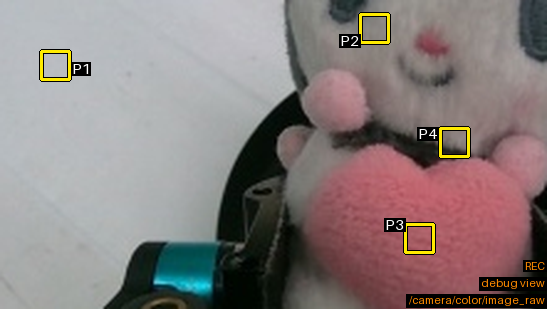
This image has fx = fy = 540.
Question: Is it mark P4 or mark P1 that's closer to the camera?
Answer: Mark P4 is nearer the lens.

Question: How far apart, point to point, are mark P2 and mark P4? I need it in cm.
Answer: Around 2.1 cm, point to point.

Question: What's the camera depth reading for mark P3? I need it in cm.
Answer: I'd estimate 7.1 cm.

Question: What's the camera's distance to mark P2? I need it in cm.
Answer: 7.7 cm.

